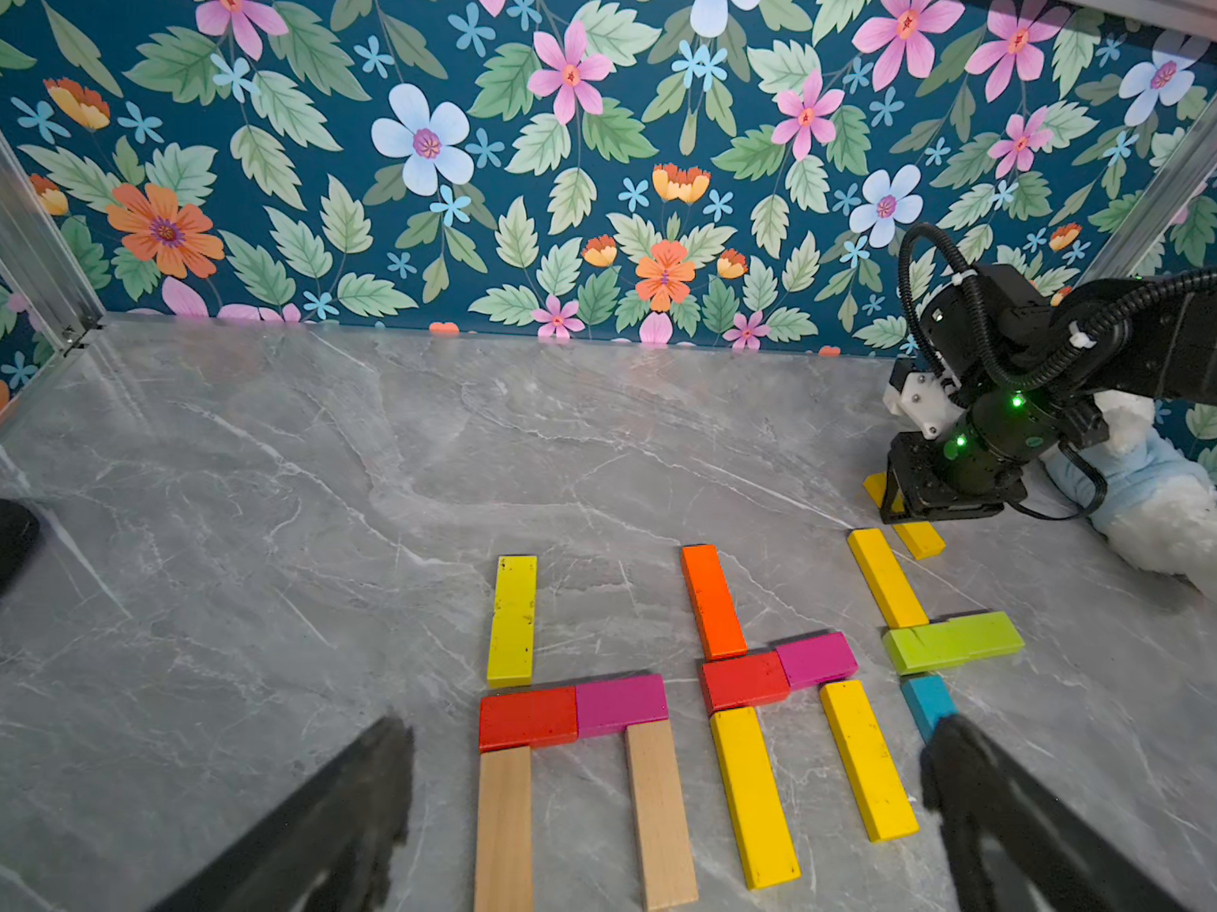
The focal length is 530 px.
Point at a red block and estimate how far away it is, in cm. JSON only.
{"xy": [524, 719], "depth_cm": 33.5}
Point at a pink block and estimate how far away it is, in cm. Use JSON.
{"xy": [619, 703], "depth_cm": 35.5}
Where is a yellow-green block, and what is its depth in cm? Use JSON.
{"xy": [961, 640], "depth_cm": 43.5}
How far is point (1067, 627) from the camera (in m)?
0.483
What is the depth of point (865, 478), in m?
0.567
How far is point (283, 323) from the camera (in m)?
0.564
